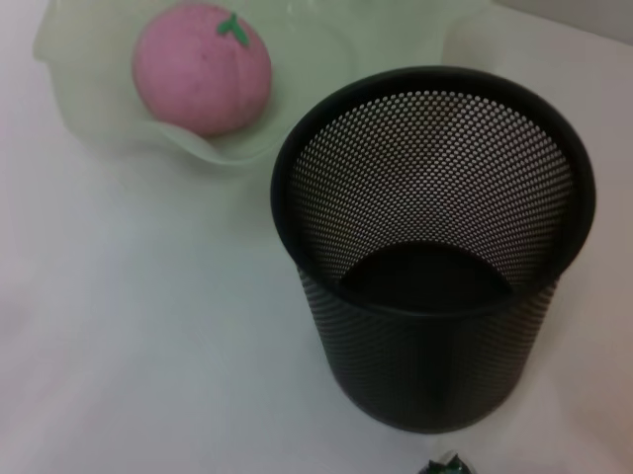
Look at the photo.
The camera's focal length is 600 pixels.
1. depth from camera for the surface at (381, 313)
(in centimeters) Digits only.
13.8
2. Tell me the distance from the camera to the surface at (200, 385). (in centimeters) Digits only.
23.2
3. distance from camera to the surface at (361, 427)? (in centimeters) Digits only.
21.3
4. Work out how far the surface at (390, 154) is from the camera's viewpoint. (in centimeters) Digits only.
20.3
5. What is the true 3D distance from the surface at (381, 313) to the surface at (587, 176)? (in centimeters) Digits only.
6.3
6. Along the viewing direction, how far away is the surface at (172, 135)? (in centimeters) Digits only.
24.9
